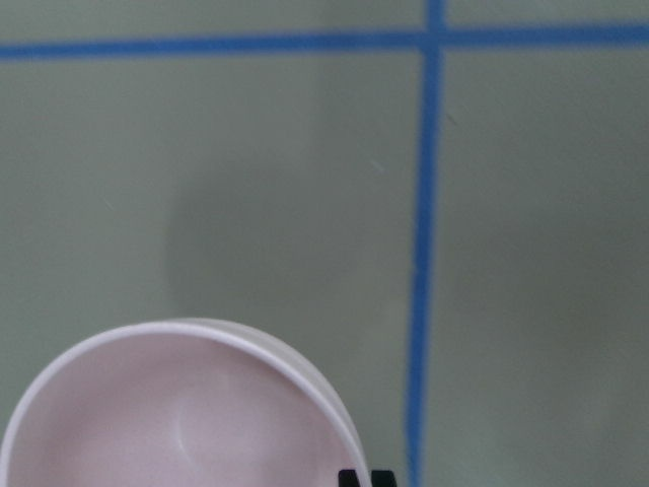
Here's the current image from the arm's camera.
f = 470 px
estimated 3D distance, pixel (x=323, y=126) to pixel (x=508, y=305): 14.3 cm
pixel (x=323, y=126) depth from viewpoint: 27.0 cm
pixel (x=629, y=127) depth estimate: 23.3 cm
pixel (x=323, y=271) observed depth: 27.6 cm
viewer distance to pixel (x=272, y=226): 28.2 cm
deeper of pixel (x=155, y=295) and pixel (x=400, y=191): pixel (x=155, y=295)
